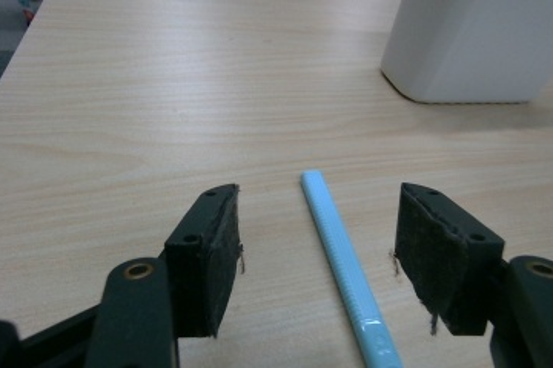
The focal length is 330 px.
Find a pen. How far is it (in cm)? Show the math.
Location: (341, 259)
Edges: (333, 277), (360, 266)
Span in pixels = √((360 − 333)² + (277 − 266)²) = 29 px
Real span ≈ 1.2 cm
Depth = focal length × real span ÷ span in pixels = 330 × 1.2 ÷ 29 = 13.7 cm
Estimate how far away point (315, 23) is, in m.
0.394
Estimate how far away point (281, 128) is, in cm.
21.5
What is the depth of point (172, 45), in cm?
26.9
